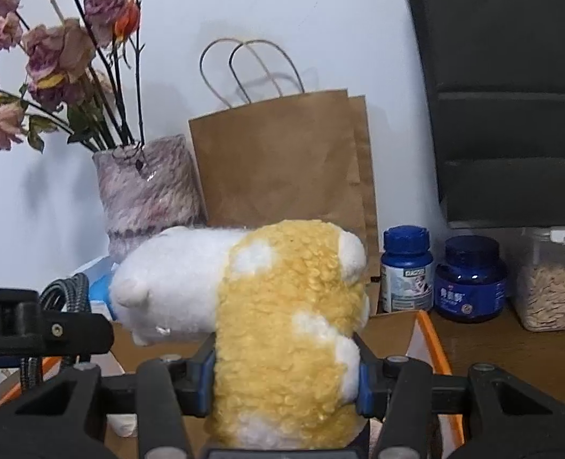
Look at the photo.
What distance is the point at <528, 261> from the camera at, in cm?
approx. 35.6 cm
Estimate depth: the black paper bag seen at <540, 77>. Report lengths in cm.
approx. 29.4 cm
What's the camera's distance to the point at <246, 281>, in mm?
approx. 129 mm
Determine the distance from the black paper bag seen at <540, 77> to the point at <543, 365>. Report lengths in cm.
approx. 27.5 cm
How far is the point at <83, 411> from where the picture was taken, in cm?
approx. 6.5 cm
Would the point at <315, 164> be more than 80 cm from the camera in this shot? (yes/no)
no
